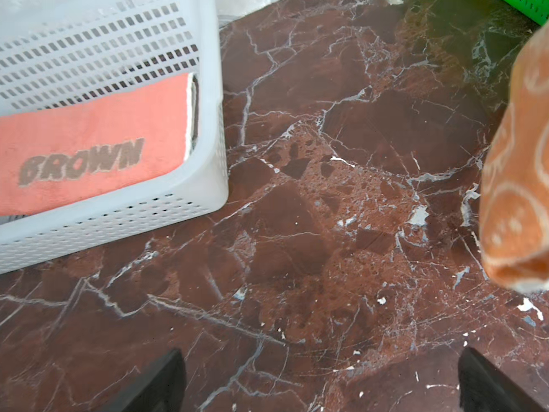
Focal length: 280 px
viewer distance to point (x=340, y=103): 31.3cm.
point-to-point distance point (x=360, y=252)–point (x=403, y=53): 23.3cm.
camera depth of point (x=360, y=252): 24.1cm.
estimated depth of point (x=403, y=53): 31.5cm.
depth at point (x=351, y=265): 23.9cm.
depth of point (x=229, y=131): 34.5cm.
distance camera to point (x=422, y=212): 23.7cm.
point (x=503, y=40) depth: 28.0cm.
